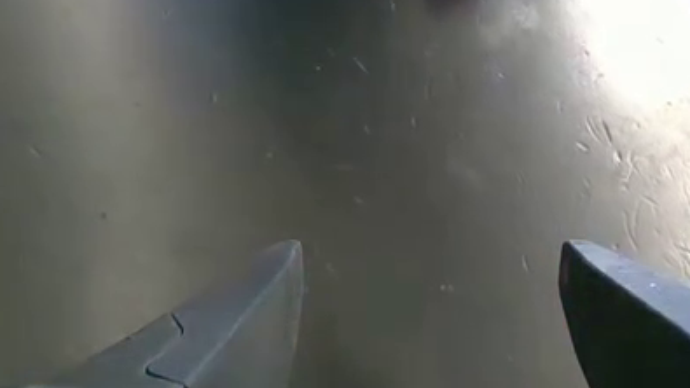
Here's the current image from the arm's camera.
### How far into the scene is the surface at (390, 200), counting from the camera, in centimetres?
~22 cm

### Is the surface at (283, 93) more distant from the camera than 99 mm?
yes

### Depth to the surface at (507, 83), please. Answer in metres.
~0.25 m

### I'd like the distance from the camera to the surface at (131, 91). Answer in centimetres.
~21 cm

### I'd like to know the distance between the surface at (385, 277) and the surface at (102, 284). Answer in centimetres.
~9 cm

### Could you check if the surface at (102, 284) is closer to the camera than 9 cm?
no

